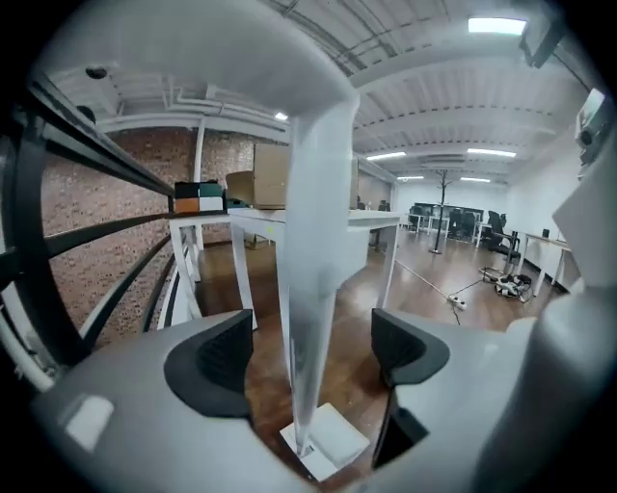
Query: What's the depth to pixel (251,144)?
Result: Estimated at 2.67 meters.
Query: Need depth of pixel (193,205) from the camera.
Result: It's 0.65 meters away.
Query: Can you tell how far pixel (218,364) is from the camera?
Result: The depth is 0.06 meters.
Query: How much distance separates the camera from pixel (213,312)?
Result: 0.97 meters or so.
